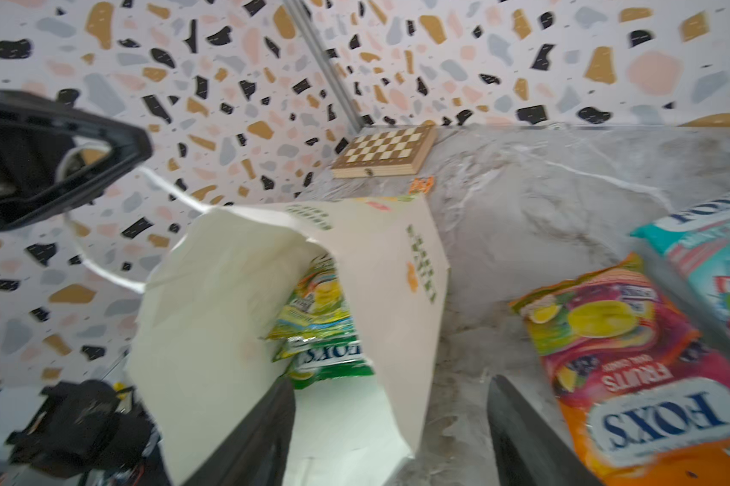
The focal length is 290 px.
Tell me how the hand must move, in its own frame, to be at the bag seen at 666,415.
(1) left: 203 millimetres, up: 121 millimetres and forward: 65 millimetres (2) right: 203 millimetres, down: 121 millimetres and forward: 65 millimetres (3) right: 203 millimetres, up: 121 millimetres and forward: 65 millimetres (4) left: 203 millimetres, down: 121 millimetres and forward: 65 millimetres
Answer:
(2)
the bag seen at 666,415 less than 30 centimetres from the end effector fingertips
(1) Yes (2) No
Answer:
(1)
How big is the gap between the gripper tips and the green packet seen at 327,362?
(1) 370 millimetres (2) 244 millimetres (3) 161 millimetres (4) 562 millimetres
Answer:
(2)
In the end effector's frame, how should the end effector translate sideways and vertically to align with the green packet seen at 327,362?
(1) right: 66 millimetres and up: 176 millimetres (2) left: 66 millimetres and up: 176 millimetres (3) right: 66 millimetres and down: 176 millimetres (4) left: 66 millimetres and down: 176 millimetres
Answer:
(4)
